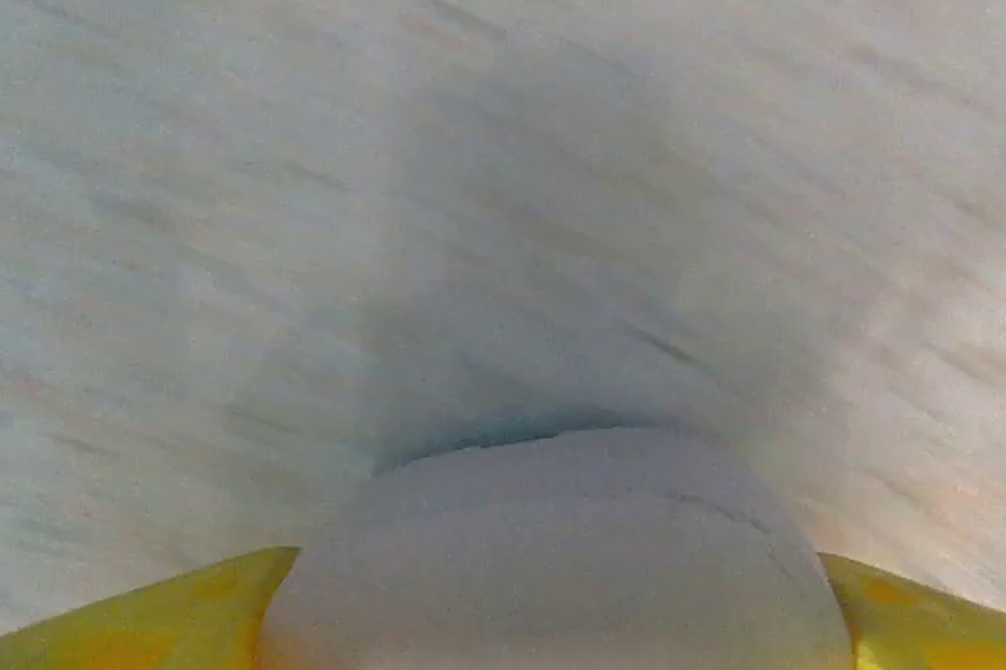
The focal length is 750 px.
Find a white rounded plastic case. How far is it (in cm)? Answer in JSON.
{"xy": [557, 614], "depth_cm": 7.1}
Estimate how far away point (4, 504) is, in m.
0.096
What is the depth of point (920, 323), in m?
0.090
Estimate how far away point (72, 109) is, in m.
0.084
